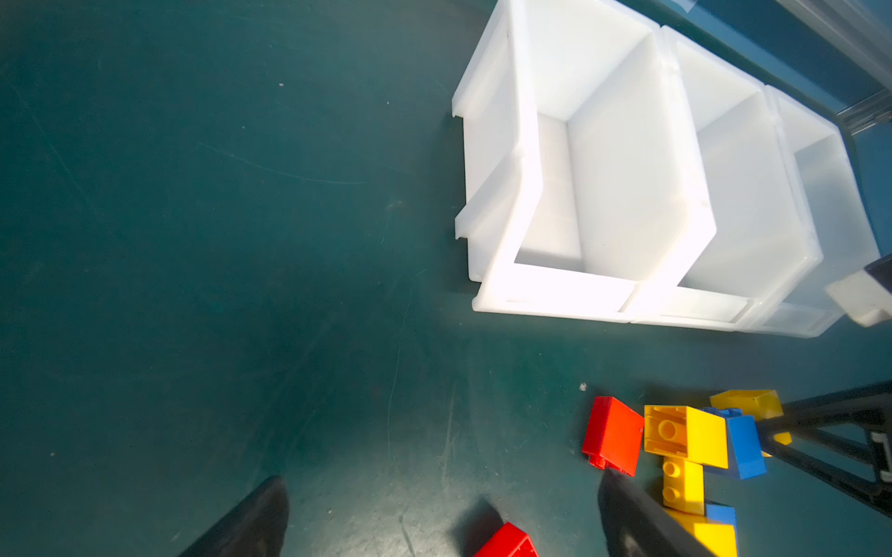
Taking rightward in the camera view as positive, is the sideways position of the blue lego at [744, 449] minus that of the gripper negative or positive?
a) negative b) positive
b) positive
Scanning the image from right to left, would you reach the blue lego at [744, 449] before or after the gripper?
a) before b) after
a) before
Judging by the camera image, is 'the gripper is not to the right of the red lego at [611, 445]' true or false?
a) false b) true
b) true
